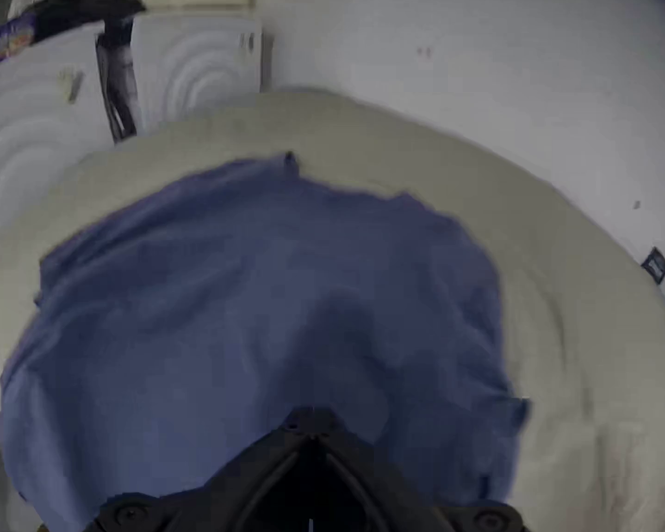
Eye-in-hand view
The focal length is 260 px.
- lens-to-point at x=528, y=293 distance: 9.5 inches
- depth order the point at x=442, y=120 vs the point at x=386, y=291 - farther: The point at x=442, y=120
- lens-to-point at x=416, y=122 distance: 29.4 inches
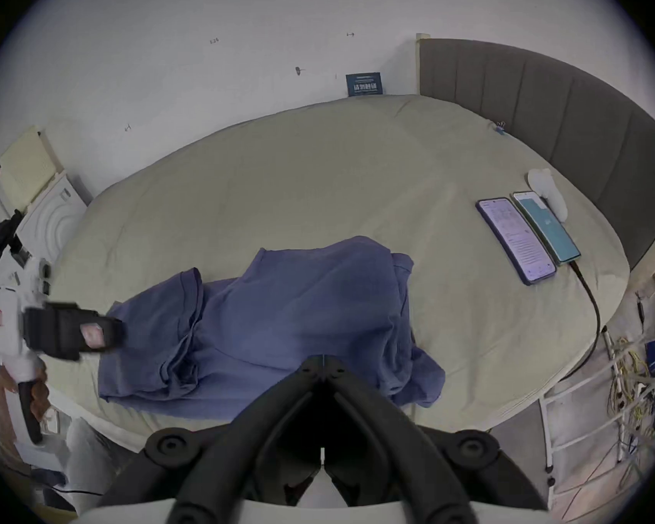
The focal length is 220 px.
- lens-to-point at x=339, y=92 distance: 33.9 inches
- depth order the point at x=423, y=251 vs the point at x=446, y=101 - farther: The point at x=446, y=101
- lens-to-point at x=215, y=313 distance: 9.1 inches
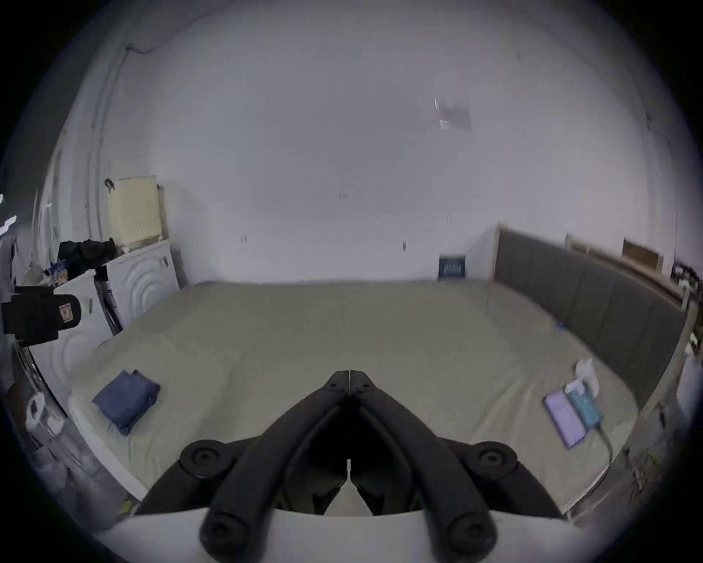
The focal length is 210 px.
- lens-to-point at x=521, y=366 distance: 17.0 inches
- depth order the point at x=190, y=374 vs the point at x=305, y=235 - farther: The point at x=305, y=235
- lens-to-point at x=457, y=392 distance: 16.3 inches
